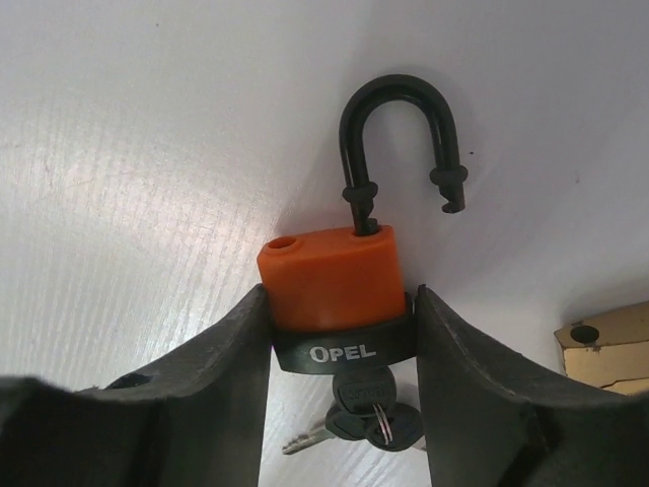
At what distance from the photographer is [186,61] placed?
123 mm

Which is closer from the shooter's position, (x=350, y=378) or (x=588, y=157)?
(x=588, y=157)

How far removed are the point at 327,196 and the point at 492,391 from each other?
3.38 inches

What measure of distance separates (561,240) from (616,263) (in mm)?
21

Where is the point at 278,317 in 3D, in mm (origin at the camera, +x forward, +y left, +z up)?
(135, 14, -23)

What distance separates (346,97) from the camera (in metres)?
0.123

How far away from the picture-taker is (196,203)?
14.4cm

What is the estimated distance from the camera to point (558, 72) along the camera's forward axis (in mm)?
113

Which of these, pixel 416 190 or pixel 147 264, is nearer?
pixel 416 190

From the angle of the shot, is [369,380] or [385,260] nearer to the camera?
[385,260]

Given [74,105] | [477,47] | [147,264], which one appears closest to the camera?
[477,47]

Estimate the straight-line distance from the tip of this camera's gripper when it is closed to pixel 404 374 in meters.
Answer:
0.046

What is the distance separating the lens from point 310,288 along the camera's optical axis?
5.07 inches

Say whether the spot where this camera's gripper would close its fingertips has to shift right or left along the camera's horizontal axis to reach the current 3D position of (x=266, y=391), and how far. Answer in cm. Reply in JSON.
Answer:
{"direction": "left", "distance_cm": 2.3}

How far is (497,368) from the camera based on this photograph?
3.03 inches

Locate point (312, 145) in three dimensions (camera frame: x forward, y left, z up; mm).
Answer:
(130, 3, 29)

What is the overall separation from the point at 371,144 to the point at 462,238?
4.3 centimetres

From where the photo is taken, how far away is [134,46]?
0.123 metres

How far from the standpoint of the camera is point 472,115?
0.121m

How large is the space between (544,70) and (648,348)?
0.309 feet

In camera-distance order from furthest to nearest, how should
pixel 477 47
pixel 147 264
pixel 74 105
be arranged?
1. pixel 147 264
2. pixel 74 105
3. pixel 477 47

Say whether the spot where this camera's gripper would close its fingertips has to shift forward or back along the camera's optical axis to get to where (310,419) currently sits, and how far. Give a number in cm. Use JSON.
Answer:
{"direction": "forward", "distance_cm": 3.9}

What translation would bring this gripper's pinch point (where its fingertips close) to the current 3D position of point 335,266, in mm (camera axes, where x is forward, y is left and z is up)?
(-24, 5, 10)

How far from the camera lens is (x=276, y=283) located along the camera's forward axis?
0.131 metres

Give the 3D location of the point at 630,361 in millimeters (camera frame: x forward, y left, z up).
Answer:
(136, -100, -39)

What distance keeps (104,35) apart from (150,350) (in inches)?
4.51

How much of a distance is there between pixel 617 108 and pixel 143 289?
0.164 metres
